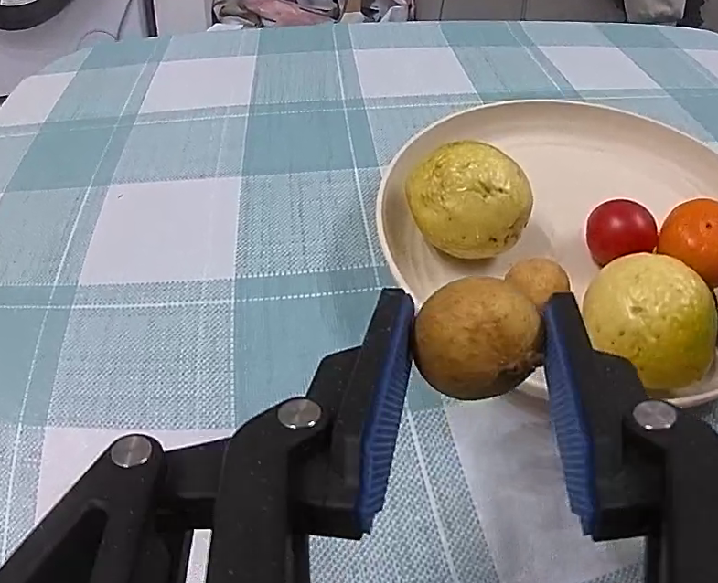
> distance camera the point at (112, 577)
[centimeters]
5.9 centimeters
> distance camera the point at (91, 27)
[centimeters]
109.9 centimeters
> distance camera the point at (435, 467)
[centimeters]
18.3 centimeters
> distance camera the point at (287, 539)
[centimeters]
6.7 centimeters
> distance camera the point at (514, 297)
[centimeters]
11.4 centimeters
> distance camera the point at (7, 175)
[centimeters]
29.1 centimeters
